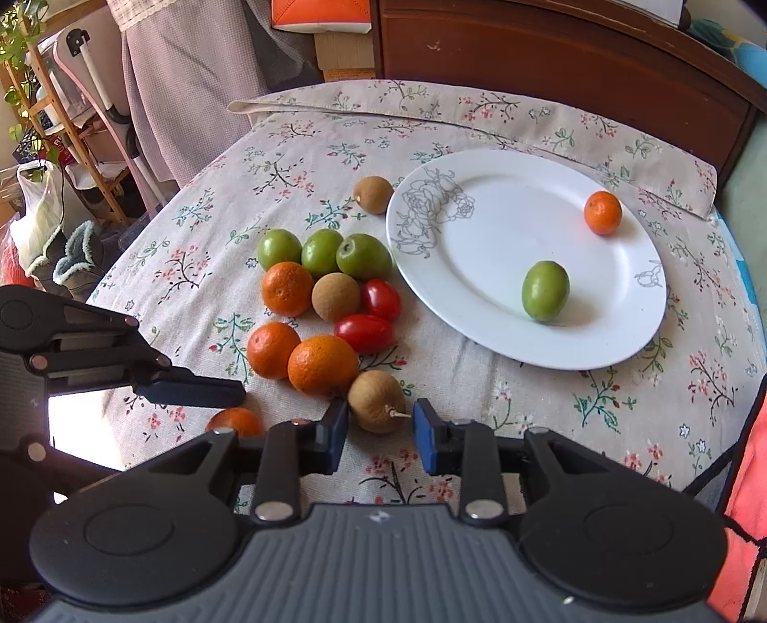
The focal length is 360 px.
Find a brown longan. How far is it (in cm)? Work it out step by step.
Pixel: (377, 400)
Endpoints: (368, 370), (386, 433)
Size in pixels = sqrt((386 - 368)^2 + (433 - 370)^2) = 66 px
True size: about 3.0 cm
Distance = focal length * true size / size in pixels = 360 * 3.0 / 66 = 16.4 cm
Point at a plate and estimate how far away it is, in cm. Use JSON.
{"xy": [504, 326], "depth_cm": 18.5}
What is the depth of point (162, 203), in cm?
70.9
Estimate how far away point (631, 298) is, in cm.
19.3
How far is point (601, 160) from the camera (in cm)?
28.8
